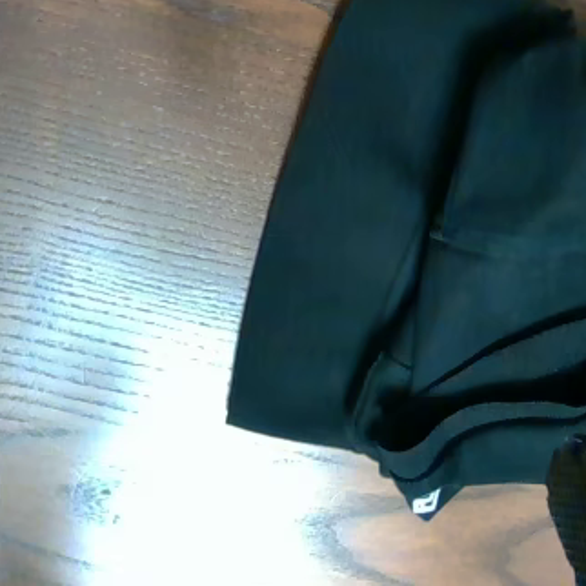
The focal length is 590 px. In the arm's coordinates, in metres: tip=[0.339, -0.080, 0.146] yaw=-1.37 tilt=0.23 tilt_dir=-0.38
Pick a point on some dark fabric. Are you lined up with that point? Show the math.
Dark fabric: pixel (554, 257)
Going straight down, the gripper lands at: (222, 241)
Error right in the image: about 0.144 m
Error up in the image: about -0.007 m
Image right, in the arm's axes = (cos(yaw), sin(yaw)) = (cos(-1.37), sin(-1.37)) = (0.199, -0.980)
Image up, in the arm's axes = (-sin(yaw), cos(yaw)) = (0.980, 0.199)
Move = error right * image right + error up * image up = 0.144 * (0.199, -0.980) + (-0.007) * (0.980, 0.199) = (0.022, -0.143) m
New position = tip + move = (0.339, -0.080) + (0.022, -0.143) = (0.361, -0.223) m
Length of the move = sqrt(0.022^2 + (-0.143)^2) = 0.145 m
Lined up (within 0.02 m)? 0.145 >= 0.02, so no
